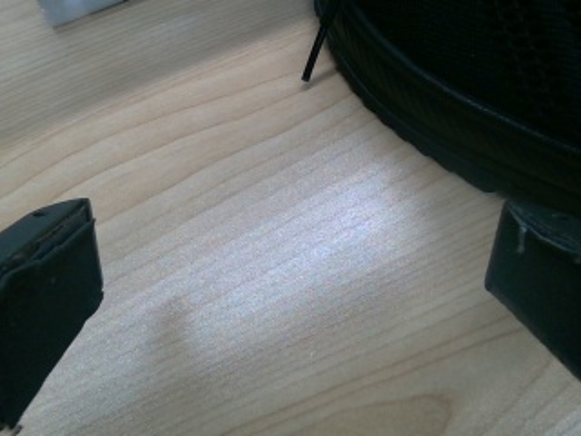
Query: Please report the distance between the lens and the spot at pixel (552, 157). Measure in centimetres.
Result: roughly 11.5 cm
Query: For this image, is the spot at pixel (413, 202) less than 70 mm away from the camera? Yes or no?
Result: no
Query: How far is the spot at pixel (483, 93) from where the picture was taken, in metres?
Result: roughly 0.124 m
